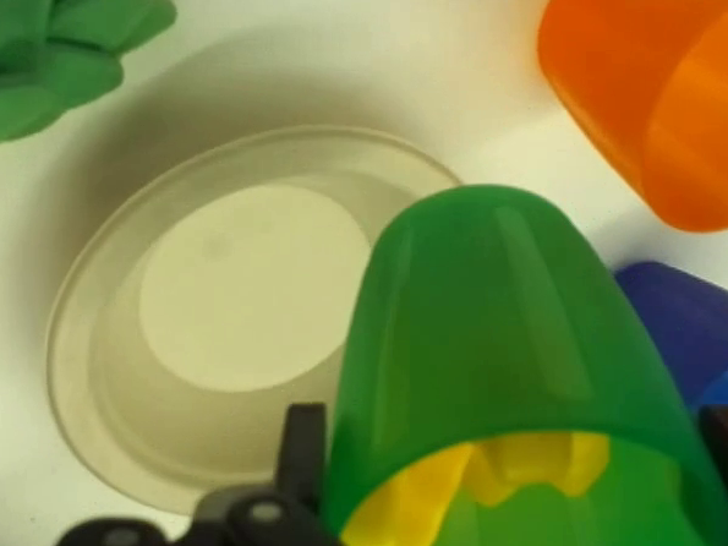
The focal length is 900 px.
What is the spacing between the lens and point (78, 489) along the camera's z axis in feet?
1.136

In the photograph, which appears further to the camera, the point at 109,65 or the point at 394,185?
the point at 394,185

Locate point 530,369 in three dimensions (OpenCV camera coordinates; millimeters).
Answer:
(27, 16, 146)

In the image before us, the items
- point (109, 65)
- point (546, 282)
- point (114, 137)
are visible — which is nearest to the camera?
point (546, 282)

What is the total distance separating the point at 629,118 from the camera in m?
0.260

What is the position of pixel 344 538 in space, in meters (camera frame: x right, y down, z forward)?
(-0.003, 0.041, 0.137)

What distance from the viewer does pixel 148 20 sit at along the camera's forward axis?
0.241 metres

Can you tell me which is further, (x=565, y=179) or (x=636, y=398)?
(x=565, y=179)

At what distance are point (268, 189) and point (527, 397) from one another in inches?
7.24

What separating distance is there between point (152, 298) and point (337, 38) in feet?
0.356

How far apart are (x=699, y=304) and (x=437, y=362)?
9.28 inches

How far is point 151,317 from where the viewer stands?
0.318 meters

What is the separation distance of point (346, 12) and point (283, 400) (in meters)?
0.153

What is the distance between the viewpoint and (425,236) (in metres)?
0.188

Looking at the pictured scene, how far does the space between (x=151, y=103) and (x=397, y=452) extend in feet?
0.568

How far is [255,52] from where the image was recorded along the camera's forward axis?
27.9 cm

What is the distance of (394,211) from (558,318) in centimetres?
16.0

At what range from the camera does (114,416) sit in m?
0.310

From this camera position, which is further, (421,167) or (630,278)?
(630,278)

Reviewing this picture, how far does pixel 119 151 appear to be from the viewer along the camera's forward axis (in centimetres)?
27.9

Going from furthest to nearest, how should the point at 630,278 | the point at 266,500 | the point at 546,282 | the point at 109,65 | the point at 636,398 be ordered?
the point at 630,278
the point at 109,65
the point at 546,282
the point at 636,398
the point at 266,500

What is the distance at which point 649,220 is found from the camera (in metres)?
0.391

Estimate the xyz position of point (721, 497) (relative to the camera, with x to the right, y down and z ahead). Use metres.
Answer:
(0.056, 0.035, 0.141)
